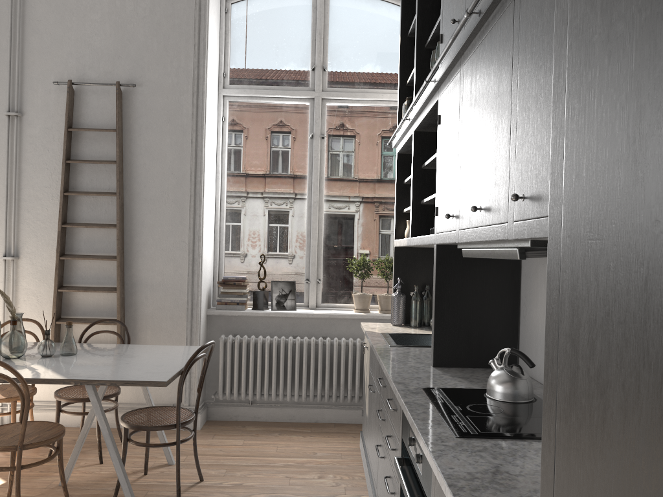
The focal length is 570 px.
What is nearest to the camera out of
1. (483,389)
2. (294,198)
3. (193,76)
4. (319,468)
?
(483,389)

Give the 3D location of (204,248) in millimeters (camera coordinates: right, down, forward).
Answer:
(-1046, -38, 4745)

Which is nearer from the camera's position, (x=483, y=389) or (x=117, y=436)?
(x=483, y=389)

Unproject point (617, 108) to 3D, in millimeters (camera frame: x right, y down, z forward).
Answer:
(325, -165, 653)

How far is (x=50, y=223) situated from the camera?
4.65m

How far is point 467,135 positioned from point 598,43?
1.48 m

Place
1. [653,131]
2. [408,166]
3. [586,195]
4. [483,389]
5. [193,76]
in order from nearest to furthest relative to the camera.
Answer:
[653,131], [586,195], [483,389], [408,166], [193,76]

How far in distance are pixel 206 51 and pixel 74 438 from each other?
3208 millimetres

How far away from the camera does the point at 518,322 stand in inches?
108

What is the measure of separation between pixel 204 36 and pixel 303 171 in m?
1.38

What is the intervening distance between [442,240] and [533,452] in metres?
1.17

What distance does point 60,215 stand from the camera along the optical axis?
4.55 meters

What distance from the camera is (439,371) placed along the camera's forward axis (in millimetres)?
2623

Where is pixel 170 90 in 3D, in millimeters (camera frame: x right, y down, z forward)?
(-1306, -1326, 4662)

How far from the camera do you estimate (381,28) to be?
5.19m

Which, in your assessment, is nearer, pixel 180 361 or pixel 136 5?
pixel 180 361

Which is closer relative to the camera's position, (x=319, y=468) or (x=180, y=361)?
(x=180, y=361)

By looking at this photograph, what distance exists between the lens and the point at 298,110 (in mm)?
5186

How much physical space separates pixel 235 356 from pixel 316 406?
833 mm

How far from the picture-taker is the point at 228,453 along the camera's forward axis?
414 cm

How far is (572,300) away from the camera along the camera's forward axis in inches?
29.8

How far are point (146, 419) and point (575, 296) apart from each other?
126 inches

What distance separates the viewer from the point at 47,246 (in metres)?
4.65
